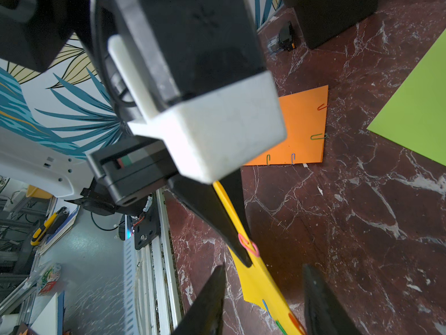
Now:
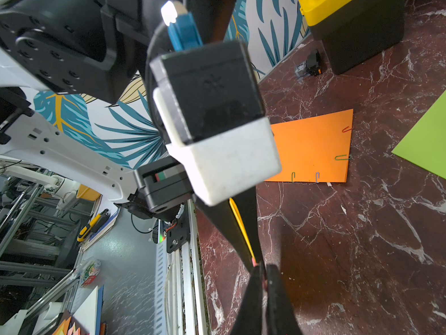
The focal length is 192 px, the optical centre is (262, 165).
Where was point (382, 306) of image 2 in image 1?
[359, 284]
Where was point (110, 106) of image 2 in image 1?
[52, 87]
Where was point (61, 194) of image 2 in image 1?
[7, 194]
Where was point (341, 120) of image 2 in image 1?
[317, 97]
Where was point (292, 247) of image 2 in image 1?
[269, 233]
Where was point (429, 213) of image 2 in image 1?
[403, 189]
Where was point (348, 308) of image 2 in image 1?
hidden
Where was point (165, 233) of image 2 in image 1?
[133, 228]
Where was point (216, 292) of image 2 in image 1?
[190, 286]
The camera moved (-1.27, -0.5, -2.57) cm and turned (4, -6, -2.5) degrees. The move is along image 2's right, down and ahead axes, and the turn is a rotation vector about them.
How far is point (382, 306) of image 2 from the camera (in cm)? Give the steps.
Same point in image 1: (359, 284)
Lens distortion: small, but non-square pixels can throw off triangulation
Depth ≈ 23.1 cm
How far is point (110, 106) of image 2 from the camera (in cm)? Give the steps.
Same point in image 1: (52, 87)
Lens distortion: small, but non-square pixels can throw off triangulation
Depth ≈ 60.2 cm
